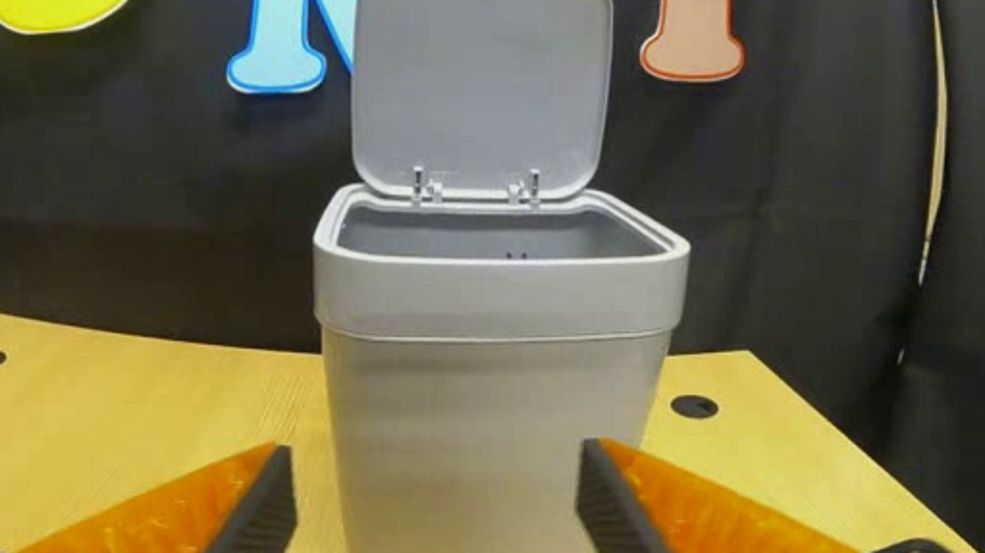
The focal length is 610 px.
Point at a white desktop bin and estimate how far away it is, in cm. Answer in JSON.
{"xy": [502, 282], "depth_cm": 28.0}
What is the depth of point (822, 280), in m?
0.713
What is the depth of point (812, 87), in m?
0.686
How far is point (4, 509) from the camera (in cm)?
33.0
